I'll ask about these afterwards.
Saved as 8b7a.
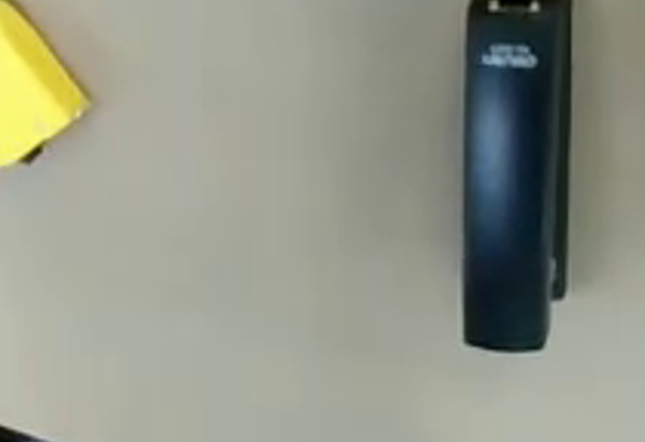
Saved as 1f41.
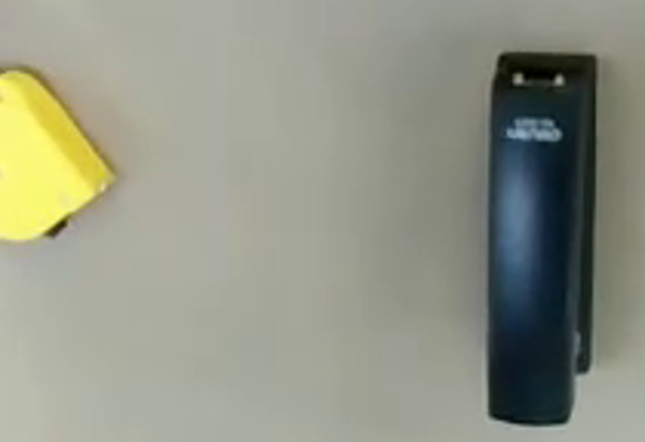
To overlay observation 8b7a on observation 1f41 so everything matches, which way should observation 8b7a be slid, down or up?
Down.
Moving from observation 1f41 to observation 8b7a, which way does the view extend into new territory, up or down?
Down.
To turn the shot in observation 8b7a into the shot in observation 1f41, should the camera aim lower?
No.
